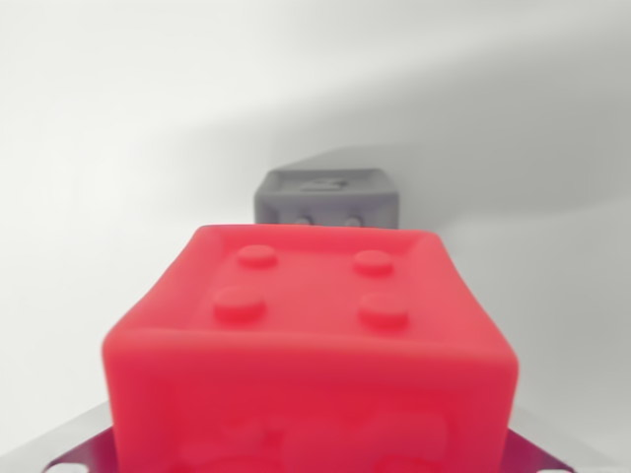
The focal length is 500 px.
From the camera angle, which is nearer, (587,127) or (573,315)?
(587,127)

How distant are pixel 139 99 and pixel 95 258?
0.270ft

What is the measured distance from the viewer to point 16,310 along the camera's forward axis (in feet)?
0.848

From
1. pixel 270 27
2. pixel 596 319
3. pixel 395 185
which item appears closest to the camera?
pixel 270 27

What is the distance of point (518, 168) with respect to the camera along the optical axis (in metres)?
0.236

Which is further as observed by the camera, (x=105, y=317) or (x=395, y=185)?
(x=105, y=317)

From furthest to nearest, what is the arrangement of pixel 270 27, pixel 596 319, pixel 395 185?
pixel 596 319 → pixel 395 185 → pixel 270 27

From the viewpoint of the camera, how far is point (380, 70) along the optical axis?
0.733ft

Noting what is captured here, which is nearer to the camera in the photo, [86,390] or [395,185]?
[395,185]

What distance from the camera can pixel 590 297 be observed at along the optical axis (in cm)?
25.5

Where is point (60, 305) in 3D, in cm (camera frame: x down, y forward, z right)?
(3.5, 25.7, -13.4)

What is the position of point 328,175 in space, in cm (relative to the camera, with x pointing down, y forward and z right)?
(-2.9, 23.5, 0.3)

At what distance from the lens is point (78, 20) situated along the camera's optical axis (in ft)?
0.714

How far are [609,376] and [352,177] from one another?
177 mm

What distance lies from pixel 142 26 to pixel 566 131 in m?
0.195

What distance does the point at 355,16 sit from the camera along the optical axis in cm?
21.7

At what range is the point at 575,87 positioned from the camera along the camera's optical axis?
0.225 meters

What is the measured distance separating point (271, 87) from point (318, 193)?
0.068 metres

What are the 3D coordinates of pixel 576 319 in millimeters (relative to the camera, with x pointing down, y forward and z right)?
(42, 259, 130)

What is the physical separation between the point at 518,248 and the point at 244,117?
14.7 cm

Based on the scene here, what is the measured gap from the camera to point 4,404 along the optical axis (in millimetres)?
275

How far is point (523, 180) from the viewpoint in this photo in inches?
9.36
